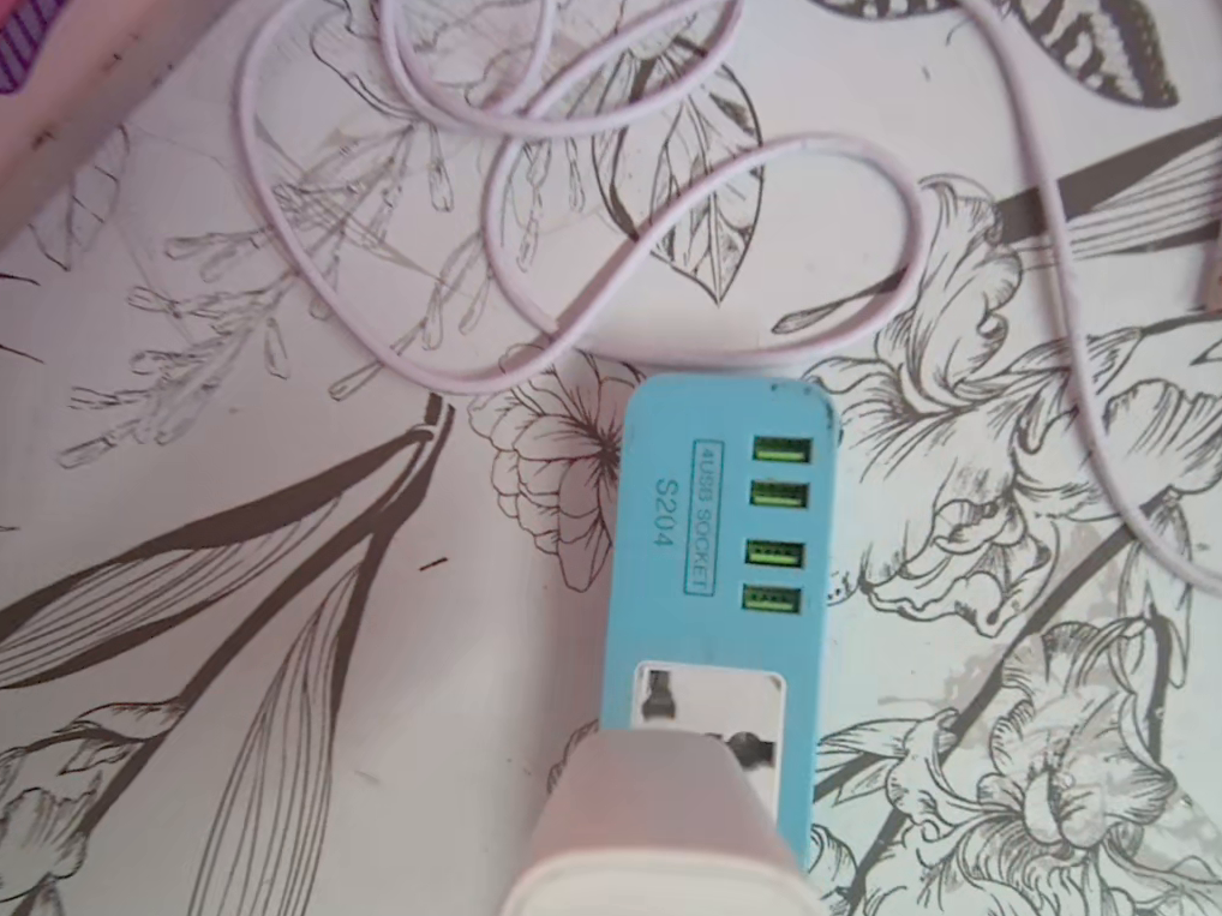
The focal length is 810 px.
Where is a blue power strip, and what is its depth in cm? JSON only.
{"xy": [729, 445], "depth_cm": 18.1}
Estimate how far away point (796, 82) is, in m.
0.21
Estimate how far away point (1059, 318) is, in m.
0.20
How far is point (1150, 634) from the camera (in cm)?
19.6
